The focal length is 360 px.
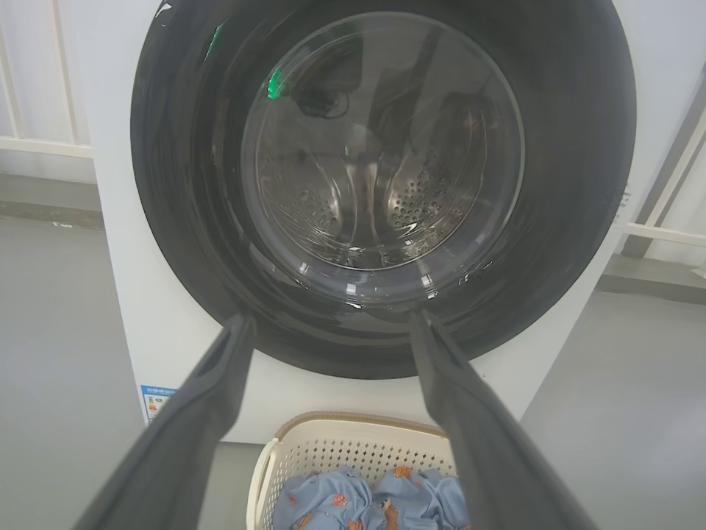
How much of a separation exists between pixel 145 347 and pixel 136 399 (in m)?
0.23

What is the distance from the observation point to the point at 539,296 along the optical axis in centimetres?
40.1

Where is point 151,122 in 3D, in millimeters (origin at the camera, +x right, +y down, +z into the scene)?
(-176, -124, 305)

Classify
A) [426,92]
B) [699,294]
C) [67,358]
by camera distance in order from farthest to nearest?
[699,294] → [67,358] → [426,92]

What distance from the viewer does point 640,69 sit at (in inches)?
13.54

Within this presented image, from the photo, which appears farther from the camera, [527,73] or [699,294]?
[699,294]

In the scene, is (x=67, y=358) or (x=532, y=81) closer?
(x=532, y=81)

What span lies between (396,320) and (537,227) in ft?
0.62

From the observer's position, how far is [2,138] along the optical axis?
997 millimetres

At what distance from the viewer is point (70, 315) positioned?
76.1 centimetres

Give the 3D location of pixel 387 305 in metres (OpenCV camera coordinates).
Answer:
(0.043, 0.052, 0.461)

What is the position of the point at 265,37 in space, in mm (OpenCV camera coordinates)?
(-74, -192, 297)

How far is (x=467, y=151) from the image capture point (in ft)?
1.28

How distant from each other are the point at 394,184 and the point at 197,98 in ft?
0.73

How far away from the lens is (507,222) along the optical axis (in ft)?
1.31

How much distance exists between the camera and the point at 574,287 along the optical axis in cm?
46.6

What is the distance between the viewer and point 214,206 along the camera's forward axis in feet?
1.18

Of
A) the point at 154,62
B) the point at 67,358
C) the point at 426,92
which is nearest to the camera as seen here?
the point at 154,62

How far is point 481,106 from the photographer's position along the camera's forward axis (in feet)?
1.17

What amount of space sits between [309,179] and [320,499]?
382 mm

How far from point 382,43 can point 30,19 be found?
111.6 centimetres

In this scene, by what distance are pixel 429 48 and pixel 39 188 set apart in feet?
4.38

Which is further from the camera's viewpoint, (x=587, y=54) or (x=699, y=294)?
(x=699, y=294)
